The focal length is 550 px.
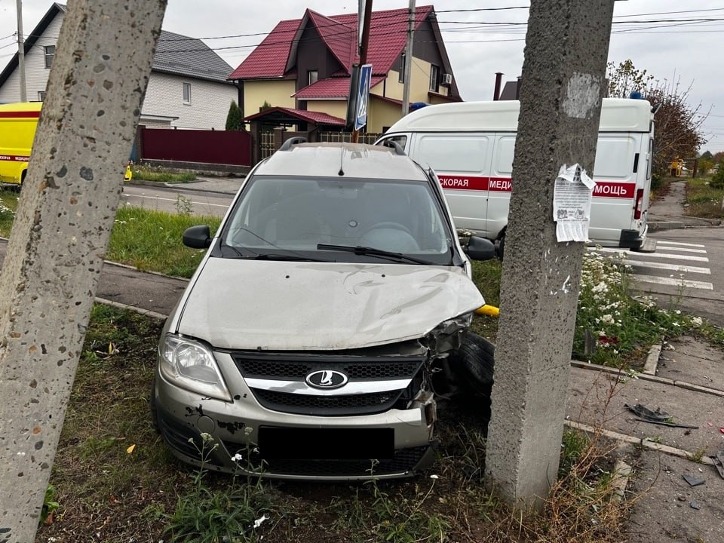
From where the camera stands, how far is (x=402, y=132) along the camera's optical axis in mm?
10812

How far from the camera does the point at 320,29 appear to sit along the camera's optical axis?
98.6 feet

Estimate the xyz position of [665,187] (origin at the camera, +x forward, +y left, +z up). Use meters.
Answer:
(28.05, -15.46, 4.28)

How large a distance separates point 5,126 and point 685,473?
1800 centimetres

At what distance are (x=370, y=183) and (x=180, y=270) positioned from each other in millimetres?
4063

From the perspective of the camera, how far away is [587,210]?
2.58 m

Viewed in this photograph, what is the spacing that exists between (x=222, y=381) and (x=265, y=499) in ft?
1.98

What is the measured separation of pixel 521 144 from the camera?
99.0 inches

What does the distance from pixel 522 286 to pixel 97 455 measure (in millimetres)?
2511

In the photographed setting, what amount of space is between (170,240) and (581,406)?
6.94 m

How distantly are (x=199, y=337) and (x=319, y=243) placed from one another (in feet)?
4.12

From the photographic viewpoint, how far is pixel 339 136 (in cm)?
2434

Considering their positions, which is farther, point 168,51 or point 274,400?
point 168,51

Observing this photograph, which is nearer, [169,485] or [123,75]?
[123,75]

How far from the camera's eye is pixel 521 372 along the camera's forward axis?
257cm

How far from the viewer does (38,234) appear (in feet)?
4.81

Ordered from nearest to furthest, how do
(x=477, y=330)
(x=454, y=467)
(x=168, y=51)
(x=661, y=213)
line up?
(x=454, y=467) < (x=477, y=330) < (x=661, y=213) < (x=168, y=51)

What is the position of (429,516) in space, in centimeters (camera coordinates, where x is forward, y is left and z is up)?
(264, -32, -118)

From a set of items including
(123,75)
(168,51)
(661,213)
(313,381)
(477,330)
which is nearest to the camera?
(123,75)

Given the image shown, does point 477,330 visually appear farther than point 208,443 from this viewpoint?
Yes

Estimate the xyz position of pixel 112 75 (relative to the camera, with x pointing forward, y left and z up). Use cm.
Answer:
(148, 67, 53)

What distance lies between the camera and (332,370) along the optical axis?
2.60 m

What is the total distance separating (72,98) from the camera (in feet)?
4.75
